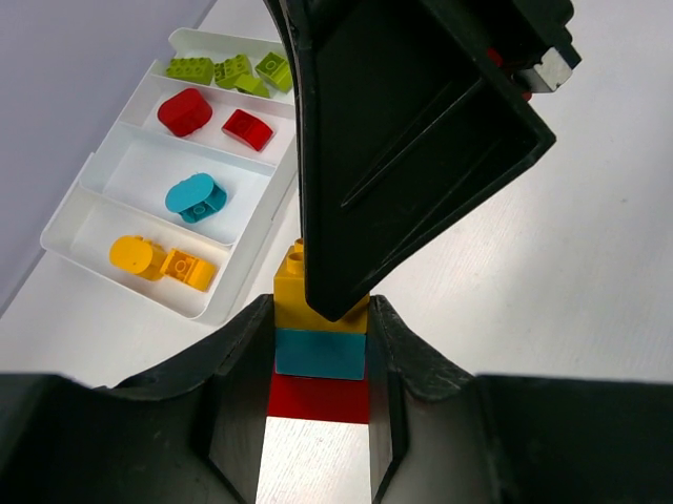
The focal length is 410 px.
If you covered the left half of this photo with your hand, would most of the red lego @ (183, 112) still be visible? No
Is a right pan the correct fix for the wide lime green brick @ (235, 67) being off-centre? No
